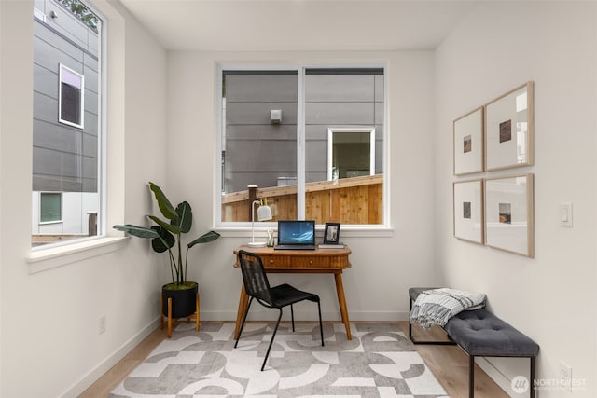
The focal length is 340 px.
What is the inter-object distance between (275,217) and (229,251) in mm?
575

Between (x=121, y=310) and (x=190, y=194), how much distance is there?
4.06 feet

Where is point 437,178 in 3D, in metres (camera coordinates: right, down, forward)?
(1.34, -0.20, 3.29)

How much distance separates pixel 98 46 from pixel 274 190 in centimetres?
193

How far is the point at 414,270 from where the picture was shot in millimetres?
3359

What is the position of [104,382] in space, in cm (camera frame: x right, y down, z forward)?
(-128, 121, 223)

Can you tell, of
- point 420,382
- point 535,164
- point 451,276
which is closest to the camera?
point 535,164

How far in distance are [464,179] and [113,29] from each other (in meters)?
2.99

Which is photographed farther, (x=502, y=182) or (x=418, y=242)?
(x=418, y=242)

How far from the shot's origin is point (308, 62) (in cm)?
341

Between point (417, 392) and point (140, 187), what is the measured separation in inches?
101

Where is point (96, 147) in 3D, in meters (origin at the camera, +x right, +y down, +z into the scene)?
(-1.50, -0.38, 2.53)

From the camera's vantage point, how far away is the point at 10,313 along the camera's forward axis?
1602 mm

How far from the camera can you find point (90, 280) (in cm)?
219

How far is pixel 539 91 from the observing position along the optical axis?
6.04ft

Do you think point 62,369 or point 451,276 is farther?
point 451,276

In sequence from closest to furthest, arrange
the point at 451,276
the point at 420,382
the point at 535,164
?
the point at 535,164 < the point at 420,382 < the point at 451,276

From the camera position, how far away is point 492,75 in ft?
7.54

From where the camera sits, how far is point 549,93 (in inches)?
69.4

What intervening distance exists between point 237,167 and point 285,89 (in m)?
0.97

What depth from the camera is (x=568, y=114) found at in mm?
1639

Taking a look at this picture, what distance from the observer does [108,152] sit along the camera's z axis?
2.61 m

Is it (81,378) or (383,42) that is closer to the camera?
(81,378)
